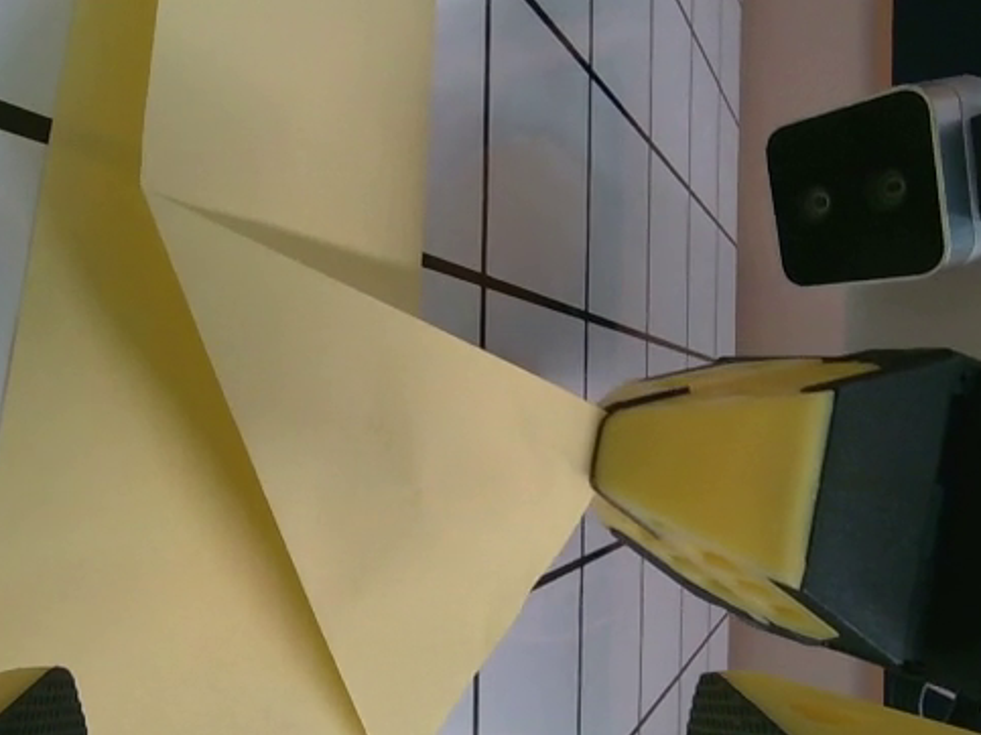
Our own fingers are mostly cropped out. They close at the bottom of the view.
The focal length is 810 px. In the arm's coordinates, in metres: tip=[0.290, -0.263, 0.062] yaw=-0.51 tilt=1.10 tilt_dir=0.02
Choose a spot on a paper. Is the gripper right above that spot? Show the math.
Paper: at (238, 535)
Where the gripper would land: (76, 641)
Gap right in the picture ≈ 0.035 m
Gap up in the picture ≈ 0.013 m
Picture right, in the arm's axes = (cos(yaw), sin(yaw)) = (cos(-0.51), sin(-0.51)) = (0.873, -0.488)
Picture up, in the arm's axes = (-sin(yaw), cos(yaw)) = (0.488, 0.873)
Move = gap right × picture right + gap up × picture up = 0.035 × (0.873, -0.488) + 0.013 × (0.488, 0.873) = (0.037, -0.006) m
Goal = tip + move = (0.290, -0.263) + (0.037, -0.006) = (0.327, -0.269) m
Distance to move = √(0.037² + (-0.006)²) = 0.037 m
Lined up (within 0.02 m)? 0.037 ≥ 0.02, so no
